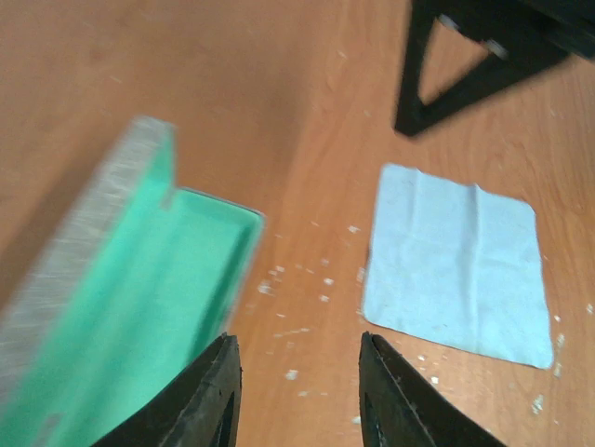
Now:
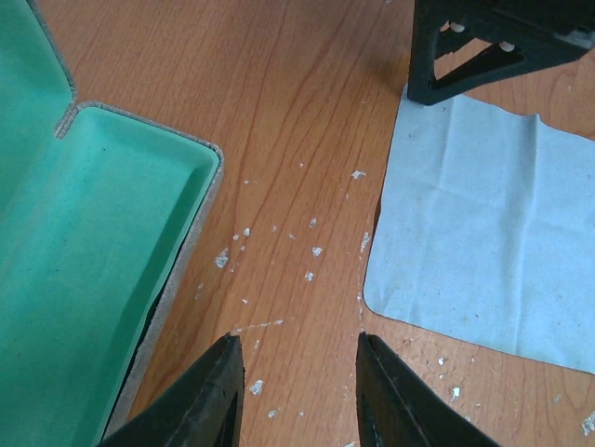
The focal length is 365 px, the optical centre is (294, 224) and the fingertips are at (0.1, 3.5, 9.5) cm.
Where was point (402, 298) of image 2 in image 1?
[390, 312]
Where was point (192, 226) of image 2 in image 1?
[247, 263]
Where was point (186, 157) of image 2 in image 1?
[239, 220]
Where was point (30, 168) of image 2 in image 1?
[147, 229]
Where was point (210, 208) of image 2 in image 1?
[255, 253]
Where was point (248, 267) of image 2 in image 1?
[282, 293]
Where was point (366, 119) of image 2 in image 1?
[357, 193]
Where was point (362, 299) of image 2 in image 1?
[361, 314]
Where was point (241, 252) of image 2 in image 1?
[276, 283]
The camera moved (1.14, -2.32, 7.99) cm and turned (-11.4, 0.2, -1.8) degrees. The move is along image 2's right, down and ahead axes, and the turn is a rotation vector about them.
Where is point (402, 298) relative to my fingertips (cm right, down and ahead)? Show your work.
In image 1: (390, 312)
Lens distortion: small
Corrected for the turn = (390, 312) rotated by (11.4, -0.2, 1.8) degrees = (384, 241)
Shift in y = 241 − 298 = -57 px
Pixels from centre = 241 − 224 = 17 px
Depth = (focal length × move down − pixels from centre × move ahead) ÷ shift = (365 × (-2.32) − 17 × 7.99) ÷ (-57) = (-846.8 − 135.83) ÷ (-57) = -982.63 ÷ (-57) = 17.2 cm
Right of the camera = (x − centre x) × depth ÷ focal length = (402 − 294) × 17.2 ÷ 365 = 5.1 cm
Down from the camera = (y − centre y) × depth ÷ focal length = (298 − 224) × 17.2 ÷ 365 = 3.5 cm
From the fingertips = (right, down, depth) − fingertips = (5.1, 3.5, 17.2) − (0.1, 3.5, 9.5) = (5.0, 0.0, 7.7) cm
Between the fingers? no
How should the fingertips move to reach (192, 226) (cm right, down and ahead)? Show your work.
In image 1: (247, 263)
Lens distortion: small
Corrected for the turn = (247, 263) rotated by (11.4, -0.2, 1.8) degrees = (246, 189)
Shift in x = 246 − 192 = 54 px
Pixels from centre = 246 − 294 = -48 px
Depth = (focal length × move right − pixels from centre × move ahead) ÷ shift = (365 × 1.14 − (-48) × 7.99) ÷ 54 = (416.1 − (-383.52)) ÷ 54 = 799.62 ÷ 54 = 14.8 cm
Right of the camera = (x − centre x) × depth ÷ focal length = (192 − 294) × 14.8 ÷ 365 = -4.1 cm
Down from the camera = (y − centre y) × depth ÷ focal length = (226 − 224) × 14.8 ÷ 365 = 0.1 cm
From the fingertips = (right, down, depth) − fingertips = (-4.1, 0.1, 14.8) − (0.1, 3.5, 9.5) = (-4.2, -3.4, 5.3) cm
Between the fingers? no
